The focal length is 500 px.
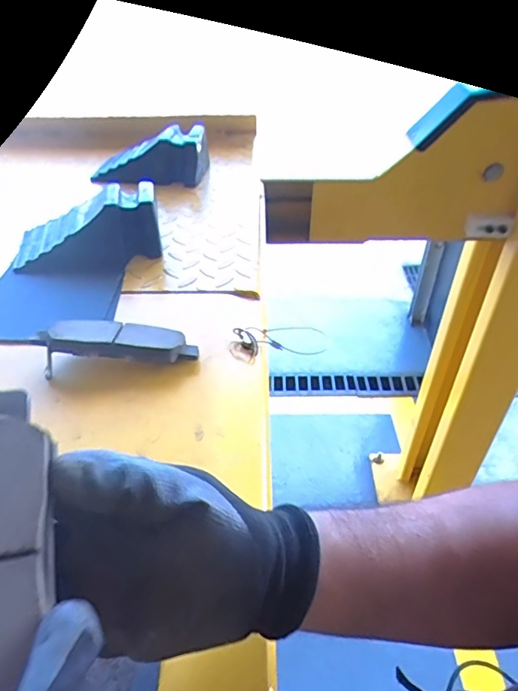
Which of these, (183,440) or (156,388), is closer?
(183,440)

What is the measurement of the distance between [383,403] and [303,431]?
0.366 m

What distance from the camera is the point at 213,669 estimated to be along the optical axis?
0.268m

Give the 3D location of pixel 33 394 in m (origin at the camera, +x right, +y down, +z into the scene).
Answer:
(-0.196, 0.043, 0.430)

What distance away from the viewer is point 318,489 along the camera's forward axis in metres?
1.652

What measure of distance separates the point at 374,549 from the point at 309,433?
1.567m

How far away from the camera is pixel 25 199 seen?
2.881ft

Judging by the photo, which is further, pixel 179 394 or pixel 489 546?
pixel 179 394

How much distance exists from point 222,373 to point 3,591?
282 millimetres

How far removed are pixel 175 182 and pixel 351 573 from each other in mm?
660

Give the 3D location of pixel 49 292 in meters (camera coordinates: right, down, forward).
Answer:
(-0.235, -0.059, 0.555)

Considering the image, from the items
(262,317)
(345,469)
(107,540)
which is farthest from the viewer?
(345,469)

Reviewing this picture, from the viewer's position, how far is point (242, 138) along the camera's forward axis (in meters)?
0.958

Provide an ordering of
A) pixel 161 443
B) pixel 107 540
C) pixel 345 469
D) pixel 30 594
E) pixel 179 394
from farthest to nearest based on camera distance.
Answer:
pixel 345 469
pixel 179 394
pixel 161 443
pixel 107 540
pixel 30 594

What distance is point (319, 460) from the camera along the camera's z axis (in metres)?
1.754

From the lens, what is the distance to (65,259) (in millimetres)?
582

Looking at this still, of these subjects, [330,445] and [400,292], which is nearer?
[330,445]

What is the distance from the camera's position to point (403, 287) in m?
2.565

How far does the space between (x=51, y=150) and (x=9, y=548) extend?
99.8cm

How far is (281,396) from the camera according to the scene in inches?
78.80

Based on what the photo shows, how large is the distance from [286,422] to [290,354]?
363mm

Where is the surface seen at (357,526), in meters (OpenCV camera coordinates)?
(0.056, 0.103, 0.283)

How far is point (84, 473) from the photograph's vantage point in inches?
8.28
